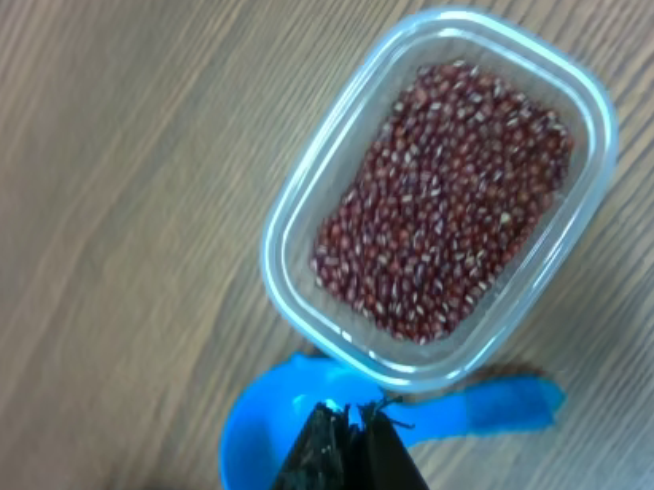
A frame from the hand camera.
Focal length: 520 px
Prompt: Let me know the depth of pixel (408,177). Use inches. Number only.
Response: 10.3

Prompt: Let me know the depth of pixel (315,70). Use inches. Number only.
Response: 12.1

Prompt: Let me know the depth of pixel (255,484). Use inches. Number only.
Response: 11.8

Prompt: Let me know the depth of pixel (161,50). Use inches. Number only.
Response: 13.2

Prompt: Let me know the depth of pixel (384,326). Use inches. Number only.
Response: 10.0

